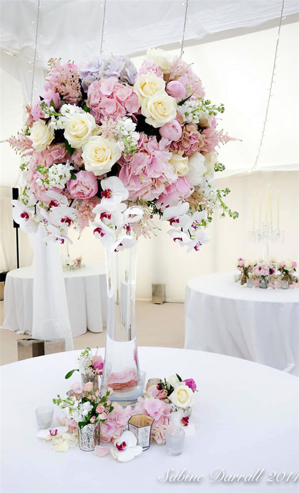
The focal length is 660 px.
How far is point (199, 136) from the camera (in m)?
1.668
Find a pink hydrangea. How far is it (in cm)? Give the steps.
Position in the image: (147, 169)
Edge pixels: (135, 199), (155, 137)
Size in pixels = √((155 - 135)² + (199 - 137)²) = 65 px
Physical size ≈ 15.7 cm
Depth = focal length · physical size / size in pixels = 660 · 15.7 / 65 = 159.4 cm
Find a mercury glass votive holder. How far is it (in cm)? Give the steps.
Position in the image: (141, 429)
Edge pixels: (138, 414), (146, 449)
Size in pixels = √((146 - 138)² + (449 - 414)²) = 36 px
Physical size ≈ 8.7 cm
Depth = focal length · physical size / size in pixels = 660 · 8.7 / 36 = 159.5 cm
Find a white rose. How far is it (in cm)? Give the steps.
Position in the image: (100, 154)
Edge pixels: (88, 170), (111, 139)
Size in pixels = √((111 - 88)² + (170 - 139)²) = 39 px
Physical size ≈ 9.1 cm
Depth = focal length · physical size / size in pixels = 660 · 9.1 / 39 = 154.0 cm
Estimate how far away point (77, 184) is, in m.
1.606
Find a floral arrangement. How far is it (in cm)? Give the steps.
Position in the image: (121, 151)
Edge pixels: (21, 161), (232, 139)
Size in pixels = √((232 - 21)² + (161 - 139)²) = 212 px
Physical size ≈ 52.5 cm
Depth = focal length · physical size / size in pixels = 660 · 52.5 / 212 = 163.4 cm
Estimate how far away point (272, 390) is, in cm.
191.4
